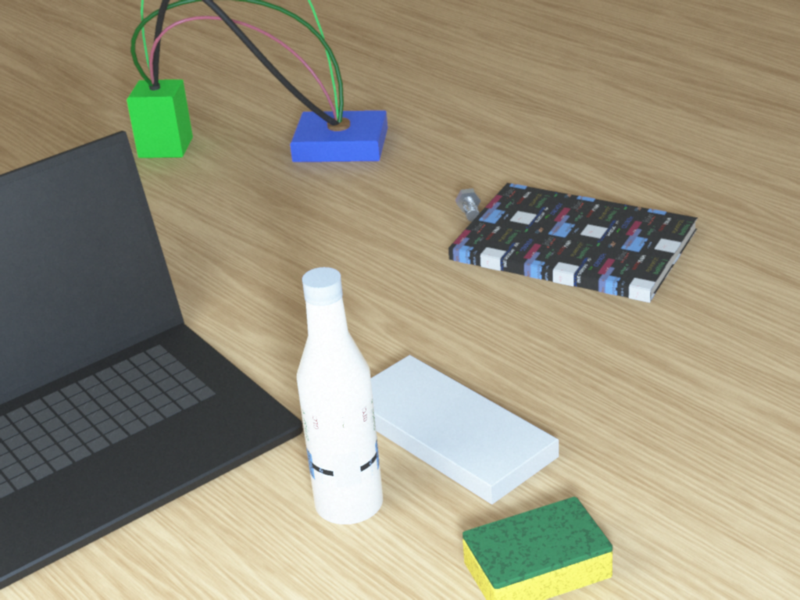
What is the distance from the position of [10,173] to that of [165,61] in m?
0.78

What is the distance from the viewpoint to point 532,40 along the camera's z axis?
79.05 inches

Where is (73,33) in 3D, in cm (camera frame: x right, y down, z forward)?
(-51.5, -42.1, 216.2)

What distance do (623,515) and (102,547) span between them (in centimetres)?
44.3

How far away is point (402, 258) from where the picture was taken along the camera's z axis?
1.52 meters

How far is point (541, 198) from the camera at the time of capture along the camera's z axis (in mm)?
1583

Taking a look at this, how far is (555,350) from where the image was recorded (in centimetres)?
135.9

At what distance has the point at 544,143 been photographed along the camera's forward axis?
173.2 cm

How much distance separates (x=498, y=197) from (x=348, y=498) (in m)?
0.55

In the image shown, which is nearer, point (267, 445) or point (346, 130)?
point (267, 445)

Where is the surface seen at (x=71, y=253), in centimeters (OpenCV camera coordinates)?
(-32.2, -4.6, 134.3)

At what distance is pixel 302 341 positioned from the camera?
4.604ft

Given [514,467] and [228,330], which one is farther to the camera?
[228,330]

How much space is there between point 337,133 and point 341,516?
0.69 metres

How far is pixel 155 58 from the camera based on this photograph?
1.71 meters

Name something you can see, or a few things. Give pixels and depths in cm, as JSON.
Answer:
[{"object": "book", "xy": [576, 241], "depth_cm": 150.0}, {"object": "bottle", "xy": [337, 408], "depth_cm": 110.2}]

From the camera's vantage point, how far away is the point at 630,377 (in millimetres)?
1313

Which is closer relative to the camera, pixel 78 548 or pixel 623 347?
pixel 78 548
